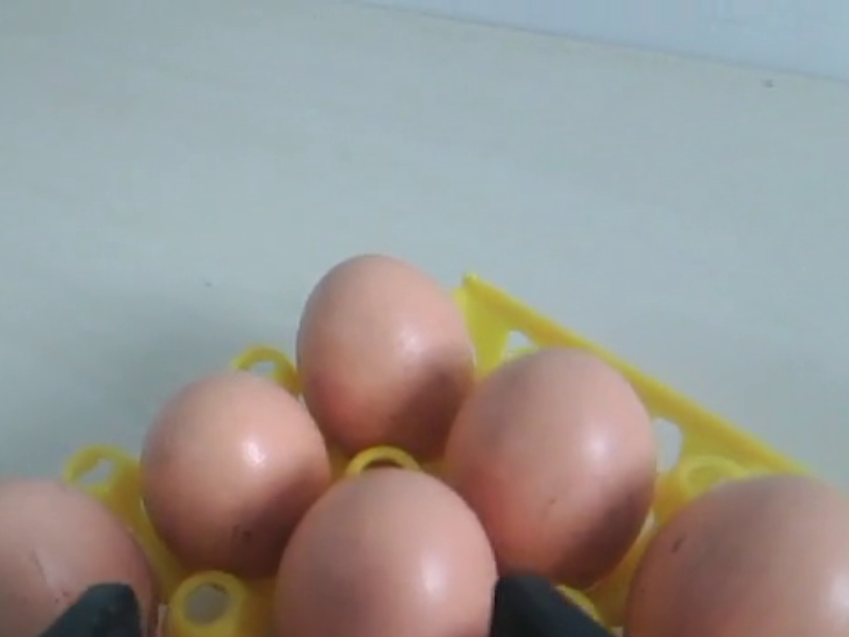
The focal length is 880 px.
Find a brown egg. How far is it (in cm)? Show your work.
Pixel: (551, 450)
Opposite edges: (499, 368), (618, 561)
Apparent span = sqrt((618 - 499)^2 + (561 - 368)^2) = 227 px
True span ≈ 4.5 cm
Distance from the camera = focal length * true span / apparent span = 880 * 4.5 / 227 = 17.4 cm
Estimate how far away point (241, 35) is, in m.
0.472
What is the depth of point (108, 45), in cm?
48.1
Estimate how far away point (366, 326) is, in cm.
19.5
